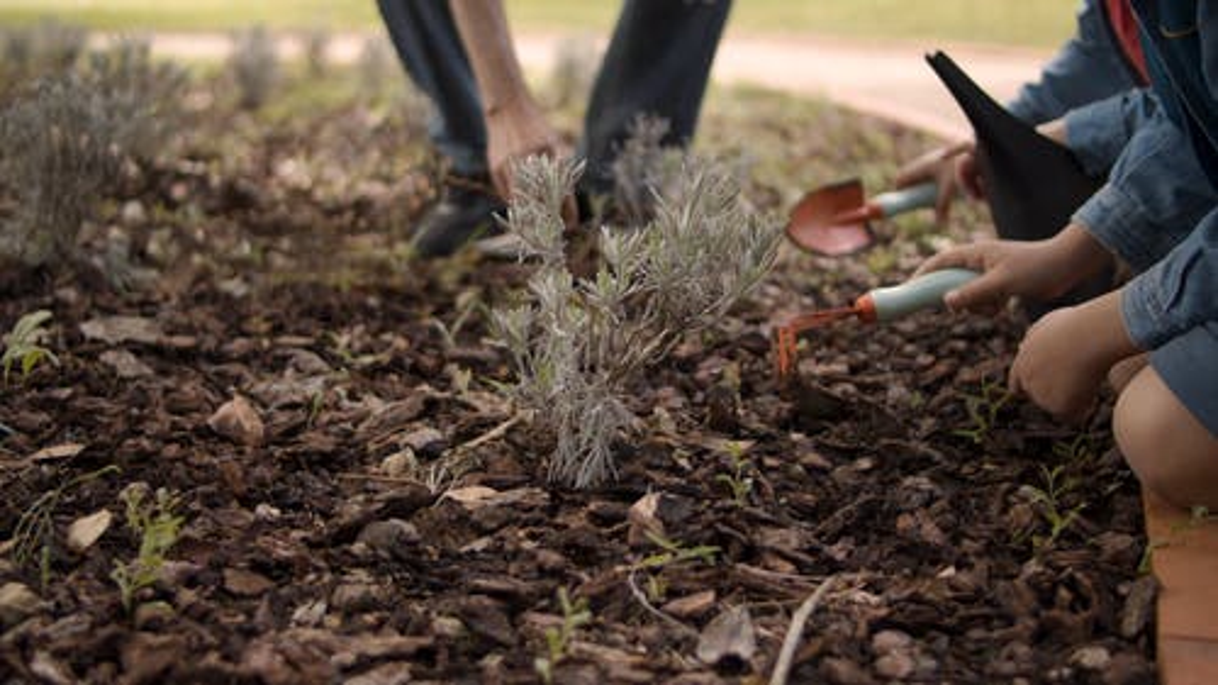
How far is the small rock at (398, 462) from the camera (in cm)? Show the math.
Endpoints: (380, 464), (418, 464)
Physical size ≈ 2.7 cm
Size in pixels = 418 - 380 = 38 px
Focal length ≈ 2530 px
Distance = focal length × physical size / size in pixels = 2530 × 2.7 / 38 = 179.8 cm
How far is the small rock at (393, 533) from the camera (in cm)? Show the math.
Endpoints: (357, 539), (417, 528)
Physical size ≈ 4.1 cm
Size in pixels = √((417 - 357)² + (539 - 528)²) = 61 px
Distance = focal length × physical size / size in pixels = 2530 × 4.1 / 61 = 170.0 cm
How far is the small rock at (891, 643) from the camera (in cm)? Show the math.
Endpoints: (871, 647), (911, 637)
Physical size ≈ 2.6 cm
Size in pixels = √((911 - 871)² + (647 - 637)²) = 41 px
Distance = focal length × physical size / size in pixels = 2530 × 2.6 / 41 = 160.4 cm
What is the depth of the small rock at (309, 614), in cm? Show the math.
Endpoints: (291, 621), (327, 604)
Physical size ≈ 2.5 cm
Size in pixels = √((327 - 291)² + (621 - 604)²) = 40 px
Distance = focal length × physical size / size in pixels = 2530 × 2.5 / 40 = 158.1 cm
